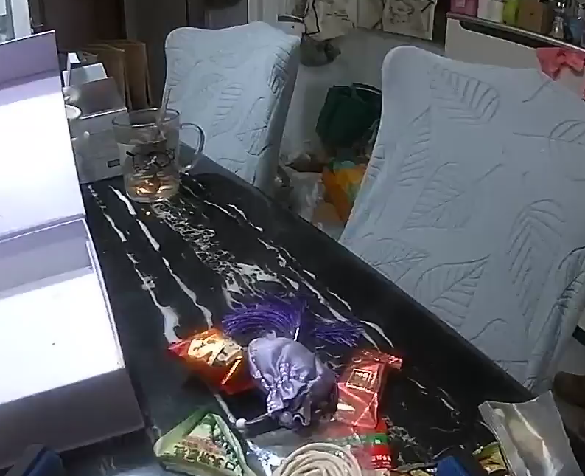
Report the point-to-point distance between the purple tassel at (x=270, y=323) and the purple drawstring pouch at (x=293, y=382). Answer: 10.4 centimetres
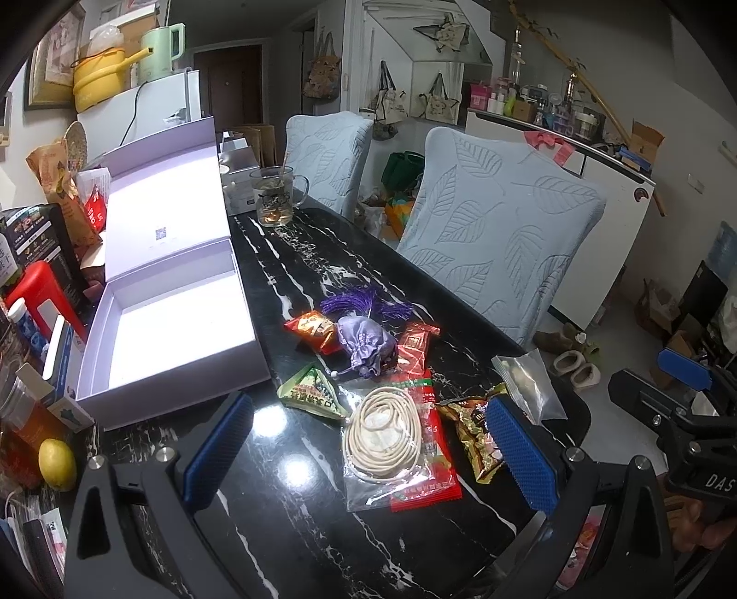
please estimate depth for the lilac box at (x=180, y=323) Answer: Somewhere near 31.5 centimetres.
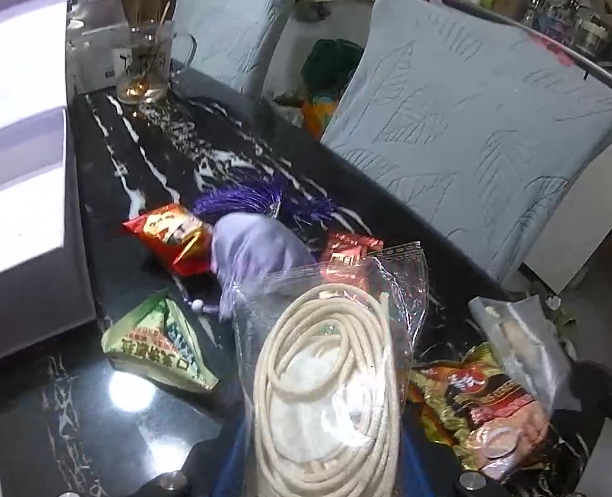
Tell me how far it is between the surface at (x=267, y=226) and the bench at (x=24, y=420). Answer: My estimate is 17.7 centimetres.
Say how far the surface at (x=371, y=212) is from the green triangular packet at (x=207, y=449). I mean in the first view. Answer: Best guess: 54.0 centimetres.
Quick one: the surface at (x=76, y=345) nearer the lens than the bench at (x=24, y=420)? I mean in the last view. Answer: no
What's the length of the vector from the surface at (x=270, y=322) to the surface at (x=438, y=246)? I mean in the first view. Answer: The distance is about 35.9 centimetres.
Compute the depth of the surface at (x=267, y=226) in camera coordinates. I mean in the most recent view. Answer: 21.0 centimetres from the camera.
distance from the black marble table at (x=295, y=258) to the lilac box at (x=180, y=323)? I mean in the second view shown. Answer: Straight line: 20.7 centimetres.
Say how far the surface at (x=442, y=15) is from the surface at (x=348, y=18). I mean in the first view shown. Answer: Just about 72.7 centimetres.
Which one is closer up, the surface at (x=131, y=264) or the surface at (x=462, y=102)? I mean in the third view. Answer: The surface at (x=131, y=264) is nearer the lens.
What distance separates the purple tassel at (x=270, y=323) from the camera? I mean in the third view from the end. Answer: It's roughly 36.1 centimetres from the lens.
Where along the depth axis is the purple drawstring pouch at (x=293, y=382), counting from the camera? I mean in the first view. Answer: Looks like 26.0 centimetres.
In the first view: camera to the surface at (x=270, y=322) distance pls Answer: About 36.1 centimetres from the camera.
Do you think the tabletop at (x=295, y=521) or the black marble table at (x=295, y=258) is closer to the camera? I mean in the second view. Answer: The closer one is the tabletop.
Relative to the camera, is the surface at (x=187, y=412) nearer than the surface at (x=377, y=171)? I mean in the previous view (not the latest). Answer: yes
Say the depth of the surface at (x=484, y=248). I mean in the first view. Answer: Approximately 58.5 centimetres.
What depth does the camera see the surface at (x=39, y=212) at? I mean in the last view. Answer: About 24.5 centimetres from the camera.
